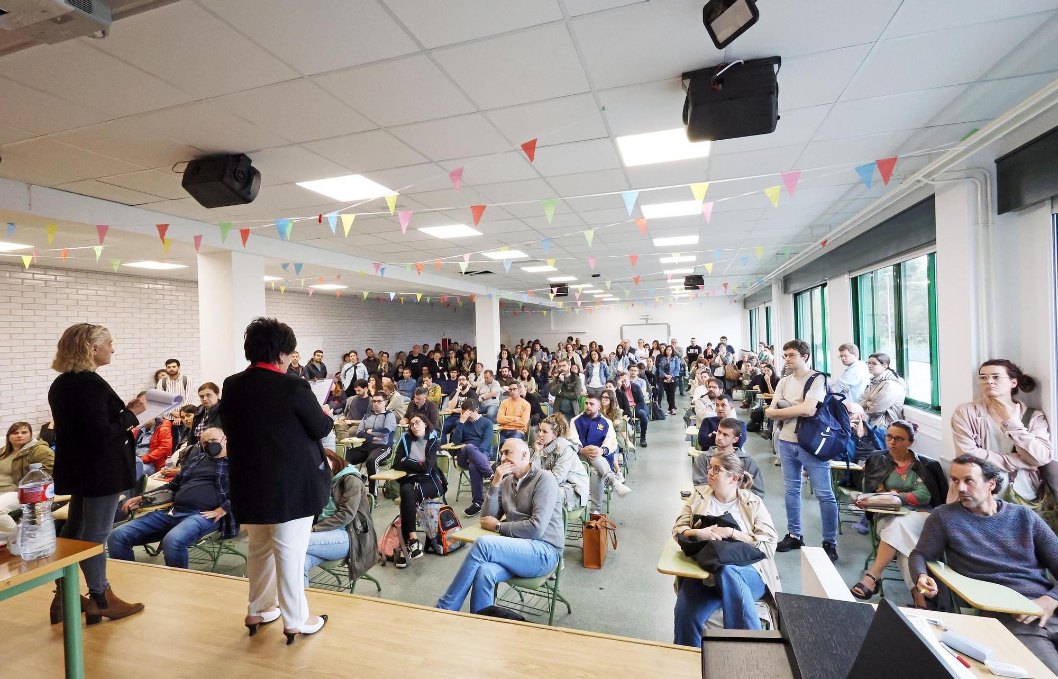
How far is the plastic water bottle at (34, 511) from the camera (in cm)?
170.1
